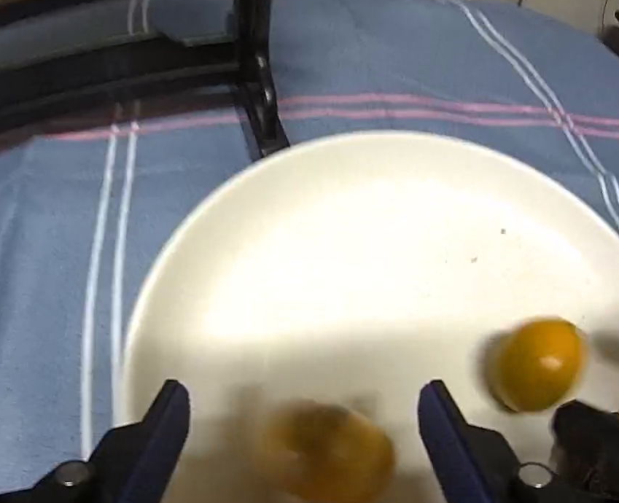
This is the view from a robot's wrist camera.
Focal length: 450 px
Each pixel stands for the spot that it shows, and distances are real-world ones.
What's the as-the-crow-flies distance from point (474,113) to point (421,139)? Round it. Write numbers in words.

eight centimetres

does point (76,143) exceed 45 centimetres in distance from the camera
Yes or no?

no

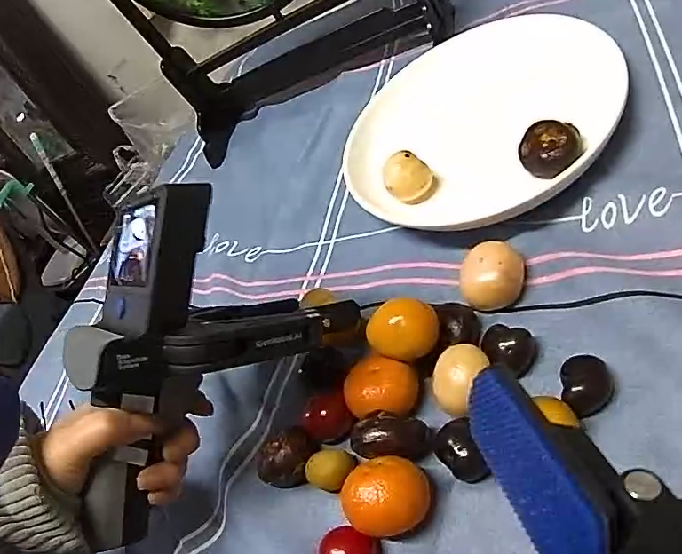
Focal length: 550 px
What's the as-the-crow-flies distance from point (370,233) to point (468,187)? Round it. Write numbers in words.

nine centimetres

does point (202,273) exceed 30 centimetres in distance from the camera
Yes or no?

yes

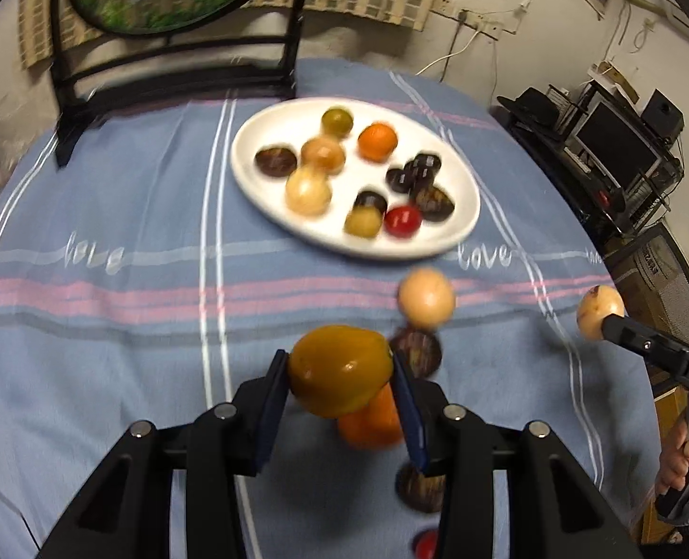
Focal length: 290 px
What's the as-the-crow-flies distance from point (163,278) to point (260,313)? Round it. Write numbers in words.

eight centimetres

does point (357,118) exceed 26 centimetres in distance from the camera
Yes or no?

yes

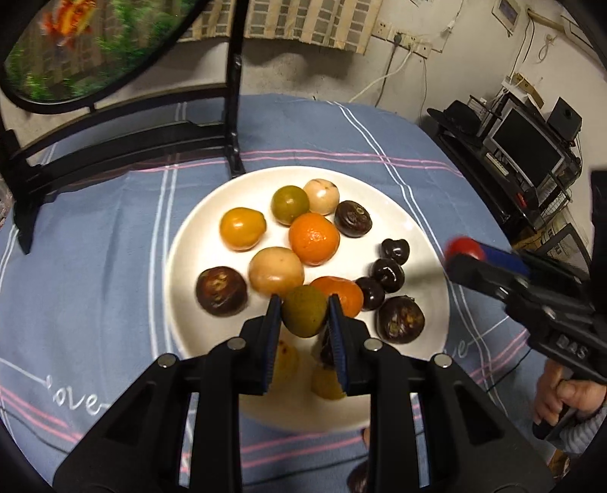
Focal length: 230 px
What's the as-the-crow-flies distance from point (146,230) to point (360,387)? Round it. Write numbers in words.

twenty-four centimetres

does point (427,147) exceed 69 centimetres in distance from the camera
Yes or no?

no

